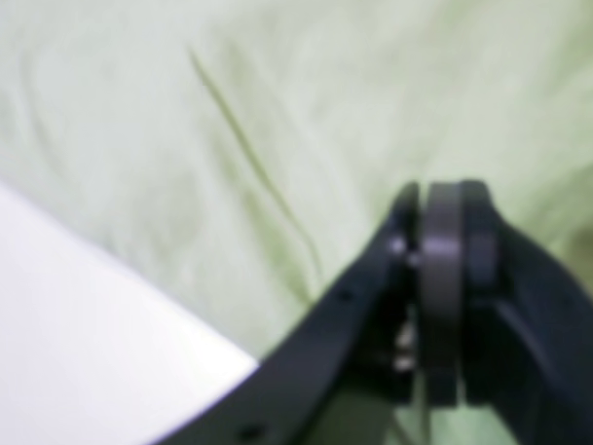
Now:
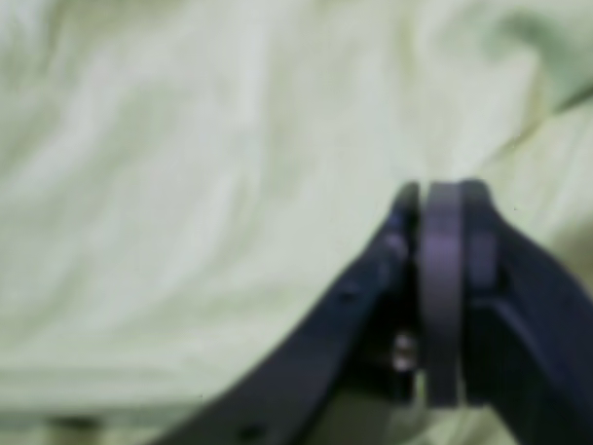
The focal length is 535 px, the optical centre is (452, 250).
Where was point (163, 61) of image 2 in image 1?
out of view
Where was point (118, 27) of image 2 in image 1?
out of view
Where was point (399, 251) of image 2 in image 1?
on the gripper
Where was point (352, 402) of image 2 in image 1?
on the gripper
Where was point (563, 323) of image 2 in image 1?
on the gripper
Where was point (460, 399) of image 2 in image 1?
on the gripper
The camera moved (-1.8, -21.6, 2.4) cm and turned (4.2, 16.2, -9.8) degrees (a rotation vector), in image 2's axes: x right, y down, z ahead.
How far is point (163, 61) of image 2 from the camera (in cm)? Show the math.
In image 1: out of view, so can't triangulate
Depth ~ 20.0 cm
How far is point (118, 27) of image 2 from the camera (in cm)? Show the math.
In image 1: out of view, so can't triangulate
Depth ~ 20.4 cm
